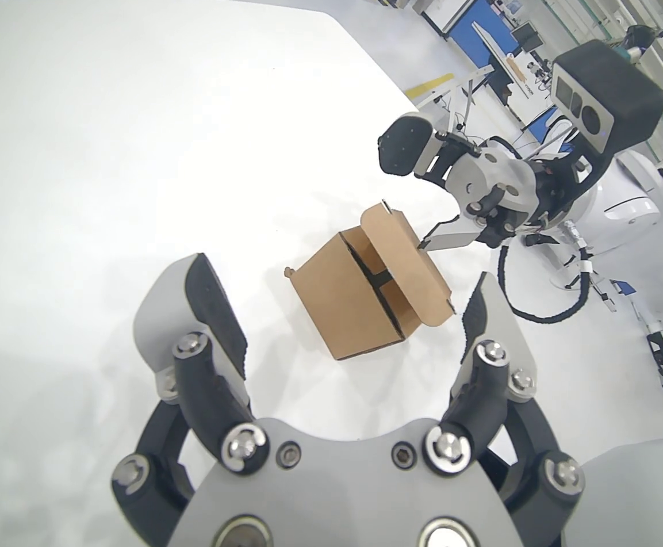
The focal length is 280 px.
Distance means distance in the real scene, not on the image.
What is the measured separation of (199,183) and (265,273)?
9.5 cm

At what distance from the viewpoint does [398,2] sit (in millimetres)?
3602

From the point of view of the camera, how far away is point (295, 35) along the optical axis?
433 millimetres

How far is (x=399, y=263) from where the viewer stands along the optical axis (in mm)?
177

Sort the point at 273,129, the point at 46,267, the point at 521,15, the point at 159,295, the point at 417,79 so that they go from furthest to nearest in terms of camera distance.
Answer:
1. the point at 521,15
2. the point at 417,79
3. the point at 273,129
4. the point at 46,267
5. the point at 159,295

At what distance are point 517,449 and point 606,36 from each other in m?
6.810

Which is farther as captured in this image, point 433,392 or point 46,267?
point 433,392

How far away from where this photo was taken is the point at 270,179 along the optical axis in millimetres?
278

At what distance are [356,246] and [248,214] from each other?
0.361 feet

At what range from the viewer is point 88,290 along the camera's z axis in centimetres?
16.3

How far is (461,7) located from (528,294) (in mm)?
4704

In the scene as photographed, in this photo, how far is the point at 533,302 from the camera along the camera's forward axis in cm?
210.2

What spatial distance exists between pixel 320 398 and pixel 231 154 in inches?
9.21

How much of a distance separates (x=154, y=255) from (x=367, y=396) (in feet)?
0.649

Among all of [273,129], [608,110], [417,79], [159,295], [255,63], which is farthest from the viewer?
[417,79]

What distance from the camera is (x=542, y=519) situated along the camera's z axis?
0.053 metres

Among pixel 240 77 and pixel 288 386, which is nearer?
pixel 288 386

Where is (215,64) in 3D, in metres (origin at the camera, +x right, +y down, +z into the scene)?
(-0.134, -0.240, 0.302)

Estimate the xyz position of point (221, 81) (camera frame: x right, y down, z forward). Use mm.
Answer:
(-123, -214, 296)

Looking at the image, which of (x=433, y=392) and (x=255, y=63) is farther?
(x=255, y=63)

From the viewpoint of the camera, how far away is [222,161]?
0.255 metres

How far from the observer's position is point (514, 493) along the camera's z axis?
0.064 m

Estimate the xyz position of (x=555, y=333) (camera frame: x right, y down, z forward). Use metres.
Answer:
(1.824, 0.495, 2.098)
